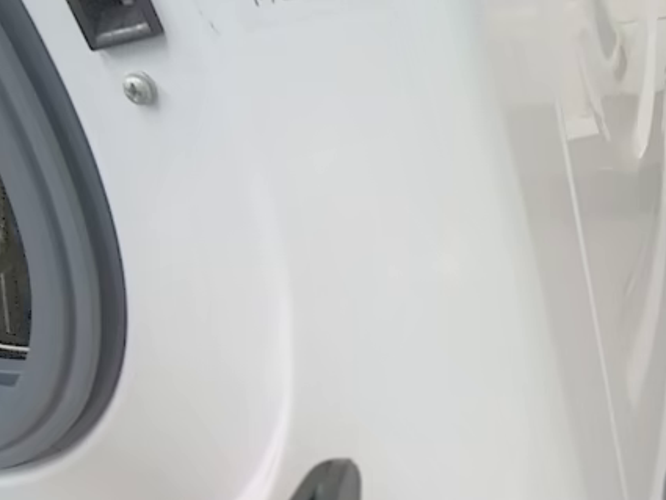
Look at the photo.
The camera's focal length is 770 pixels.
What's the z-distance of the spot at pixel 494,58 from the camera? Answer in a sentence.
The camera sees the spot at pixel 494,58 at a depth of 17.8 centimetres.
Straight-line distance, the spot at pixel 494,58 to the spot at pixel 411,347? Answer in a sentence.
Taking depth into account, the spot at pixel 494,58 and the spot at pixel 411,347 are 8.0 centimetres apart.
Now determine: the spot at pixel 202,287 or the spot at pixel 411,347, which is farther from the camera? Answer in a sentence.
For the spot at pixel 202,287 versus the spot at pixel 411,347, the deeper object is the spot at pixel 202,287.
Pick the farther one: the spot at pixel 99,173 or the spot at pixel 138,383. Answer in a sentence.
Out of the spot at pixel 99,173 and the spot at pixel 138,383, the one further from the camera is the spot at pixel 138,383.
